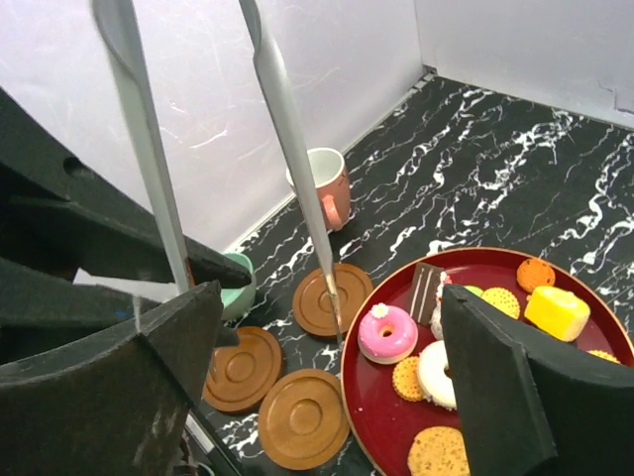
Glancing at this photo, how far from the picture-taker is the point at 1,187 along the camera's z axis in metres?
0.140

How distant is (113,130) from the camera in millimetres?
543

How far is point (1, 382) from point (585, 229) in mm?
610

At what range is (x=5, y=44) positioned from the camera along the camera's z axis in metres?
0.444

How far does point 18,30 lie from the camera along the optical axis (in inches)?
17.50

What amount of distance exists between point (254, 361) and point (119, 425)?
466 millimetres

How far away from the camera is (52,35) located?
464 millimetres

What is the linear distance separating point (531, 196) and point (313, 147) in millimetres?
378

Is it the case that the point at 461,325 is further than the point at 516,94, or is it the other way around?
the point at 516,94

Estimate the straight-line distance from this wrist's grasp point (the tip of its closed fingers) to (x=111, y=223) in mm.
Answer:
80

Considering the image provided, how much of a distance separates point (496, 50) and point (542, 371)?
2.617 ft

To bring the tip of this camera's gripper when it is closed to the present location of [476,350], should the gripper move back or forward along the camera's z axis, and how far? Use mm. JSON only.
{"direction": "back", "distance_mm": 41}

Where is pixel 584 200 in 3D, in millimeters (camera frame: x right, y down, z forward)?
(366, -51, 557)

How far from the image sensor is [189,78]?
57.6 centimetres

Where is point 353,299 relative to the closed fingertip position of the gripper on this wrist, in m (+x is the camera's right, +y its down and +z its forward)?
(0.044, 0.061, 0.403)

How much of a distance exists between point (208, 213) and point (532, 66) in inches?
23.34

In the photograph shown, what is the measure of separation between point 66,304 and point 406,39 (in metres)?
0.829

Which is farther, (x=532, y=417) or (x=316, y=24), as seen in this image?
(x=316, y=24)

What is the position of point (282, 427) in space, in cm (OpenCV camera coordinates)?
(-3.7, 20.9, 47.4)

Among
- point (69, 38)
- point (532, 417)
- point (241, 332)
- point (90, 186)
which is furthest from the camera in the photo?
point (241, 332)

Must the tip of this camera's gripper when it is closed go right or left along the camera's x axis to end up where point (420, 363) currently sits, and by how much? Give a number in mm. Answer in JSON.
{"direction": "right", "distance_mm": 105}

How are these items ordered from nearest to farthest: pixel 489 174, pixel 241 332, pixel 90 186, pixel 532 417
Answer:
pixel 532 417, pixel 90 186, pixel 241 332, pixel 489 174

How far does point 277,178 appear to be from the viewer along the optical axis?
0.756 m

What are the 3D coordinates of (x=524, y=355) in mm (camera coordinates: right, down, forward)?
(40, 23, 80)

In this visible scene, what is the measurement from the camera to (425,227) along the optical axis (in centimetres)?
60.5

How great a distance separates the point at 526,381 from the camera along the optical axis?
3.08 inches

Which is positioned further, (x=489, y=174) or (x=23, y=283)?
(x=489, y=174)
